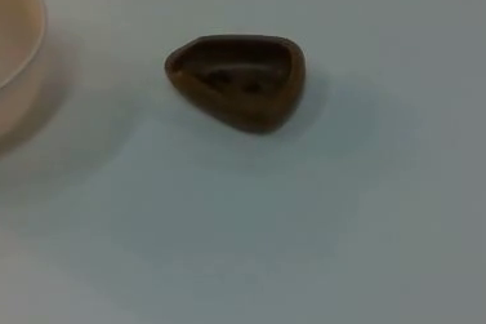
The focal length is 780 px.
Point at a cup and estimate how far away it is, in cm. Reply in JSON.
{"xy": [239, 80], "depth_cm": 51.6}
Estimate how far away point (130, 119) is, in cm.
51.8
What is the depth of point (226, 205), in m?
0.472
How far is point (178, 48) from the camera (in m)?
0.556
